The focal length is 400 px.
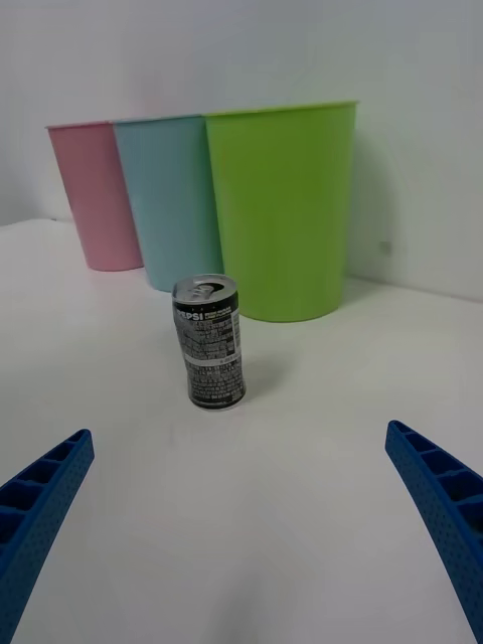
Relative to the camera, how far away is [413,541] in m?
0.22

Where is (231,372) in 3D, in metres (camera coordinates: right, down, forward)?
(-0.004, 0.039, 0.323)

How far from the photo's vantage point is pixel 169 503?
258mm

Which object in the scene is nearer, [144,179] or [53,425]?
[53,425]

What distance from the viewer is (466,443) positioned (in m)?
0.28

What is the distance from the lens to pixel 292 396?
0.34 meters

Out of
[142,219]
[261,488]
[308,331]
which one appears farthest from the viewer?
[142,219]

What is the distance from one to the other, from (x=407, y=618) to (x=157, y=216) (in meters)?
0.46

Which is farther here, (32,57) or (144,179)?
(32,57)

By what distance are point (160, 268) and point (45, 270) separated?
0.894 feet

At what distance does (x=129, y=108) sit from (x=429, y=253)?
54.9 centimetres

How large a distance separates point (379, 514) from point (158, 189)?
0.41 m

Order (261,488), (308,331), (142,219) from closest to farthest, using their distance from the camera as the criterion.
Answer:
1. (261,488)
2. (308,331)
3. (142,219)

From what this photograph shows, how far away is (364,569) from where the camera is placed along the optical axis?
0.21 m

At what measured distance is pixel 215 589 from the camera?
8.21 inches

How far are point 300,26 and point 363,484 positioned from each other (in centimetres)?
49.8

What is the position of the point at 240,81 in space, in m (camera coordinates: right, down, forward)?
(0.005, -0.332, 0.533)

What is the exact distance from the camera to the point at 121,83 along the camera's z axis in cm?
66.7

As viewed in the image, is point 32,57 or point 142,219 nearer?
point 142,219

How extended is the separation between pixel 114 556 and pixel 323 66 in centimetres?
52.8

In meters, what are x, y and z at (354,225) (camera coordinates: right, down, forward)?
(0.156, -0.132, 0.524)

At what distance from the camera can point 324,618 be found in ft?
0.63

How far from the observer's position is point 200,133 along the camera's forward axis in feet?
1.49
